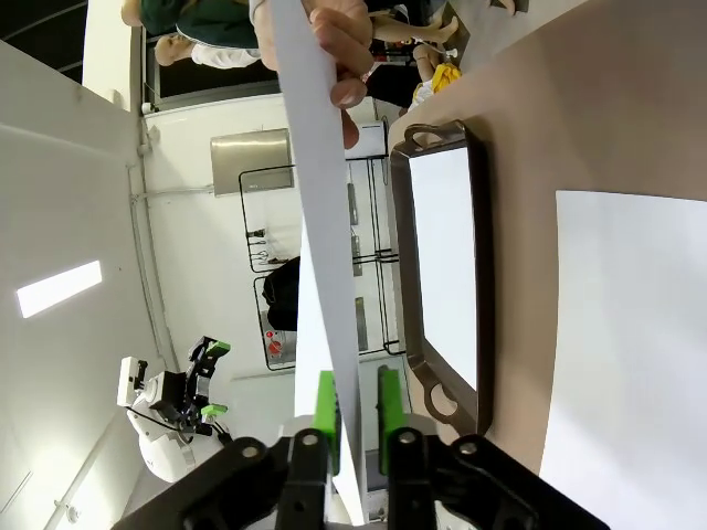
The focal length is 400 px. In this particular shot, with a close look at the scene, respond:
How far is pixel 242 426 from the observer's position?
14.221 ft

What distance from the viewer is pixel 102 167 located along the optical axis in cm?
289.6

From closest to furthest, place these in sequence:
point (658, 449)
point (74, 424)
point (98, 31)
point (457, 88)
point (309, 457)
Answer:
point (309, 457) < point (658, 449) < point (457, 88) < point (74, 424) < point (98, 31)

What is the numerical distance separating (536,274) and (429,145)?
10.22 inches

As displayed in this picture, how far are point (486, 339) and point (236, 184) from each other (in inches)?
154.45

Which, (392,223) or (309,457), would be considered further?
(392,223)

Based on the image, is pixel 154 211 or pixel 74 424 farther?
pixel 154 211

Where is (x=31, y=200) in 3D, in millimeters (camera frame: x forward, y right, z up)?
(1872, -2054, 481)

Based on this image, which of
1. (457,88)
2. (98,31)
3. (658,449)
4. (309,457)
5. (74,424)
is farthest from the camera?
(98,31)

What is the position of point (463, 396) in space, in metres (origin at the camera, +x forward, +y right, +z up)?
(0.523, 0.147, -0.167)

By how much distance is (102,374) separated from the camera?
8.499ft

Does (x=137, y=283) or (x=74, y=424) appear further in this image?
(x=137, y=283)

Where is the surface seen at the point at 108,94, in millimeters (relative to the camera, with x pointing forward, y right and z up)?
(3262, -2584, 1897)

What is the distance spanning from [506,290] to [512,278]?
19 mm

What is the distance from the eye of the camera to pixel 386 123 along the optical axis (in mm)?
3729

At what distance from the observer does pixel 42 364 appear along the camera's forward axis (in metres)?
1.832

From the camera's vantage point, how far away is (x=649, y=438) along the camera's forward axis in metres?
0.198

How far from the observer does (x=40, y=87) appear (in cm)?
179.3

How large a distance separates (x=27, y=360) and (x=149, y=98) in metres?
3.166

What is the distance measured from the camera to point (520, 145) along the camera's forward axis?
1.041 ft

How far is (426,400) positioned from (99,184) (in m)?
3.390

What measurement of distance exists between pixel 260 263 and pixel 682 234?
13.672ft

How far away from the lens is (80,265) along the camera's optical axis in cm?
247.9
